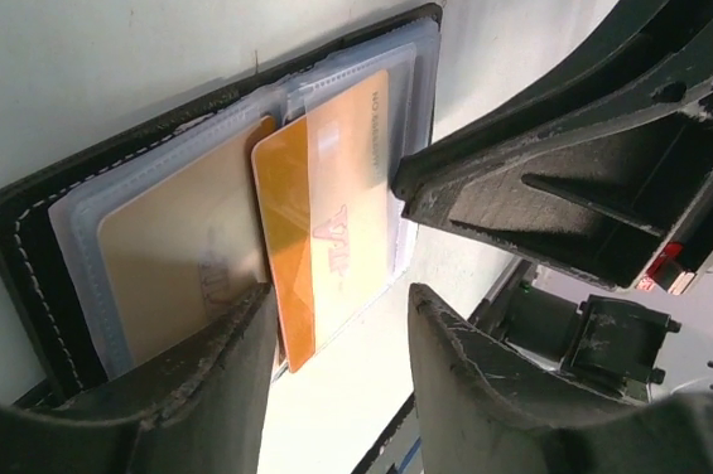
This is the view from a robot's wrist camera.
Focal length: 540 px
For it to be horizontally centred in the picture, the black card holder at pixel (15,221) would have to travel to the right.
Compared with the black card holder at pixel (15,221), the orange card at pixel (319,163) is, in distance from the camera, farther.
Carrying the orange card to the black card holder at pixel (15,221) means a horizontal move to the left in the frame.
